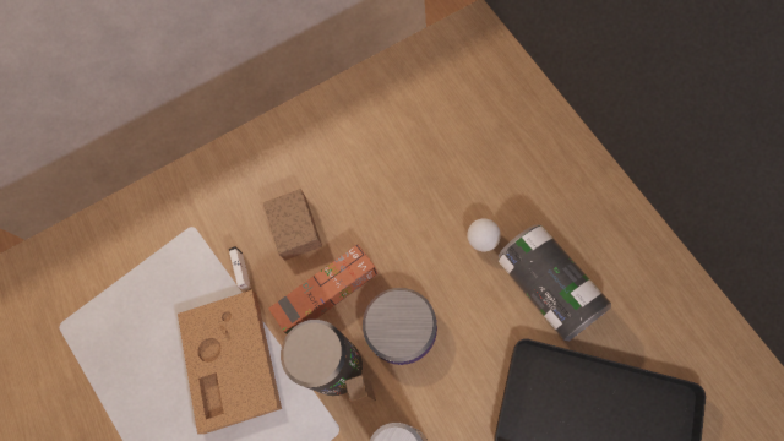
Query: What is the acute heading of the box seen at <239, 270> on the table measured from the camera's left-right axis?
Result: 72 degrees
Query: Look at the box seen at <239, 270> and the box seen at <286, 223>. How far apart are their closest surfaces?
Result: 0.05 meters
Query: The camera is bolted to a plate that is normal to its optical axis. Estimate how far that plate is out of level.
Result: 21 degrees
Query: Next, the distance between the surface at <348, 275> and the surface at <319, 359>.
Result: 0.14 meters
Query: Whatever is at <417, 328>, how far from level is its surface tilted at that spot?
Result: 0 degrees
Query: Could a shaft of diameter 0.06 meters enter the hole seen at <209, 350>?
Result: No
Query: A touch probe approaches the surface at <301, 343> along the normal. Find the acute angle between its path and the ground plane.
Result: 90 degrees
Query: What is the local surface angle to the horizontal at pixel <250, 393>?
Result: 0 degrees
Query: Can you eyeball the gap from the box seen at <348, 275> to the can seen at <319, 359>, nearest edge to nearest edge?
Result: 0.03 meters
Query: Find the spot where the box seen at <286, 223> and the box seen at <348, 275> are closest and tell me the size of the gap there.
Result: 0.04 meters
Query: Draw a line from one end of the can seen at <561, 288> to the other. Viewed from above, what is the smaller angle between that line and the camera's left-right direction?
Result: 54 degrees
